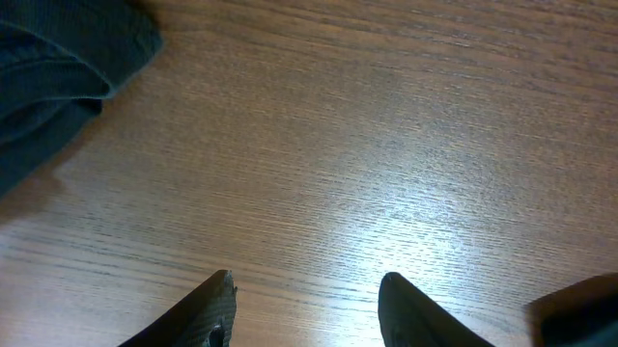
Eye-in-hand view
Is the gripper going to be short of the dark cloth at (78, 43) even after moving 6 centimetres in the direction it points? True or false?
True.
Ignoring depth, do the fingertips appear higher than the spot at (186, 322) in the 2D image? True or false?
True.
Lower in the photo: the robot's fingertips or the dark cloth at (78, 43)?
The robot's fingertips.
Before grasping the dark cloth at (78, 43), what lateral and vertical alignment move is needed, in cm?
10.4 to the left; 6.6 up
